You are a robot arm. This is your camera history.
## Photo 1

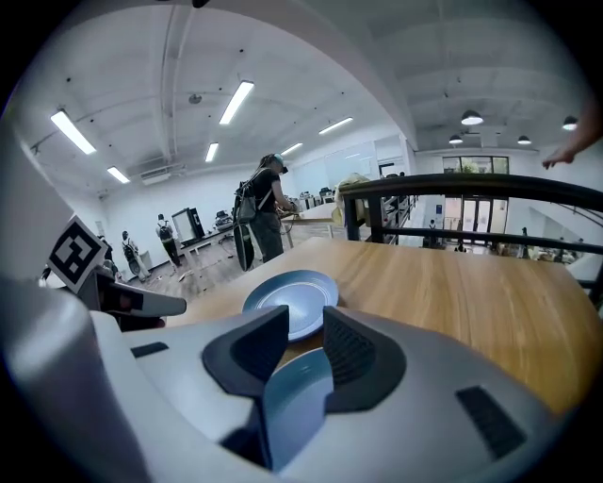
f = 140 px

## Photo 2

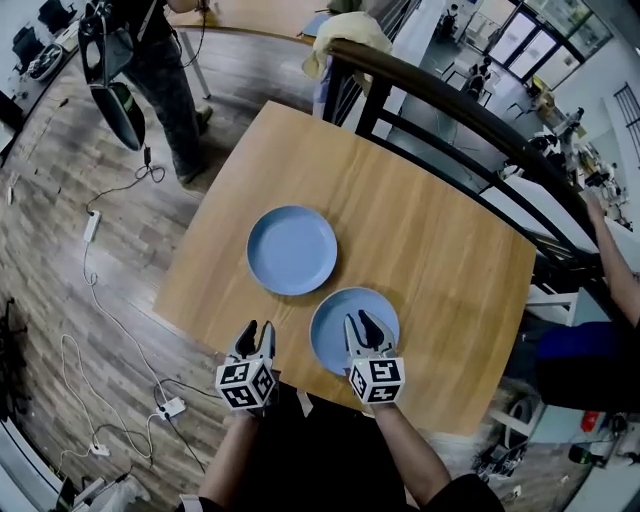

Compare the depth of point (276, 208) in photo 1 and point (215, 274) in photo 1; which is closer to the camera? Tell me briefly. Point (276, 208) in photo 1 sits closer.
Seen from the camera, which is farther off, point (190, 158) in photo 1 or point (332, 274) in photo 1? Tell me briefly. The farther one is point (190, 158) in photo 1.
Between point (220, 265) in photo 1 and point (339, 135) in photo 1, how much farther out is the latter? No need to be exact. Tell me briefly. The gap is 1.7 m.
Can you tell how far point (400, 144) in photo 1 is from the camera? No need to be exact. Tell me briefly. The camera is 3.5 m from point (400, 144) in photo 1.
